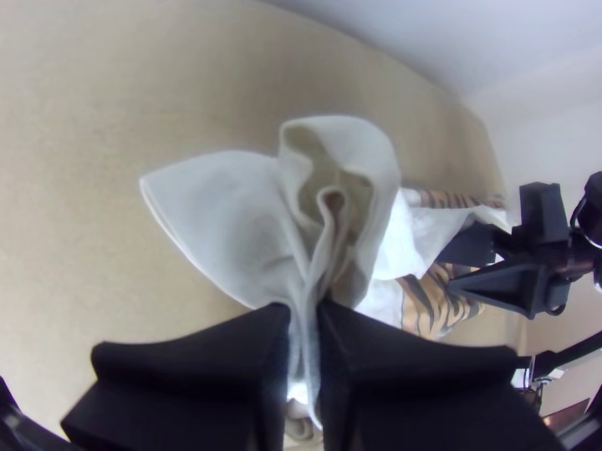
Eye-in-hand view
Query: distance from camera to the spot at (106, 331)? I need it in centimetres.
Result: 10.6
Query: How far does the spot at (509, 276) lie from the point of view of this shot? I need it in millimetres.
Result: 184
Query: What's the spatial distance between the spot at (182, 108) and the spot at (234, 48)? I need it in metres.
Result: 0.075
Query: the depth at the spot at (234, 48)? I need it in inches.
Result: 7.3
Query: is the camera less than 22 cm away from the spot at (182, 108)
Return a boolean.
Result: true
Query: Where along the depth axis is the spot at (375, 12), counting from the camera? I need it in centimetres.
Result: 46.2
